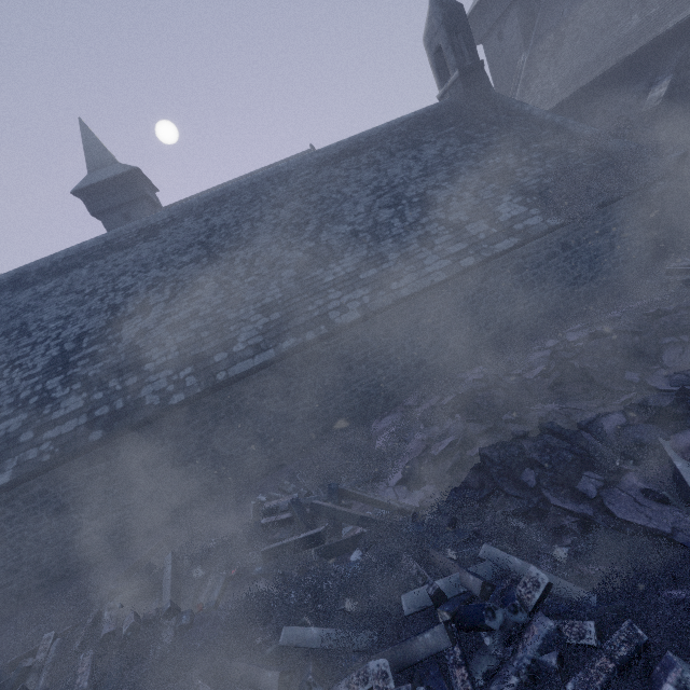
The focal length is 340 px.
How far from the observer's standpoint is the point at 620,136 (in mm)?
11383

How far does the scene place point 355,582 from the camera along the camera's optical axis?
4699mm

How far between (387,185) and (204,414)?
383 inches

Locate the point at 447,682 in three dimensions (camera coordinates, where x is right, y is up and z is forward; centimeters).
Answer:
(96, -317, 323)

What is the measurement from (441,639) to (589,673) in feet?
3.96

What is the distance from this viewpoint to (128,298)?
11.1m

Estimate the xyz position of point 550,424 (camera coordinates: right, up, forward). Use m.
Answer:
(3.27, -1.26, 5.49)

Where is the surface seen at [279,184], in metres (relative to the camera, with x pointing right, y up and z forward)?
(-2.60, 6.38, 13.75)

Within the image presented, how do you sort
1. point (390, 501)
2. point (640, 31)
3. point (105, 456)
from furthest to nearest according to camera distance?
1. point (640, 31)
2. point (105, 456)
3. point (390, 501)

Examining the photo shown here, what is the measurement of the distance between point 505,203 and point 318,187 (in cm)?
663

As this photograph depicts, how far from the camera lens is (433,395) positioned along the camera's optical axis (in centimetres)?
931

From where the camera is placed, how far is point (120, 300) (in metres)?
11.1

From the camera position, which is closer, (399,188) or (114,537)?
(114,537)

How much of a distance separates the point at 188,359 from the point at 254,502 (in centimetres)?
407

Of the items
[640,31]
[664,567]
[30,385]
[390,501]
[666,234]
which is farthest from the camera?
[640,31]

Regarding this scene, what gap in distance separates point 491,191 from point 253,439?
10688mm

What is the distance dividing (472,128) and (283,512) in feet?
49.7

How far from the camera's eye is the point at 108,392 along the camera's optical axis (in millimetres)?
8953

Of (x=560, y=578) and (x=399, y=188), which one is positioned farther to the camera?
(x=399, y=188)

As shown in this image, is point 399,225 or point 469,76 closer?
point 399,225

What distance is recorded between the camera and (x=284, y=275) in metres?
10.5

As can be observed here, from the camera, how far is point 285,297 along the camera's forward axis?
9.98 m

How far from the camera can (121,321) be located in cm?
1049
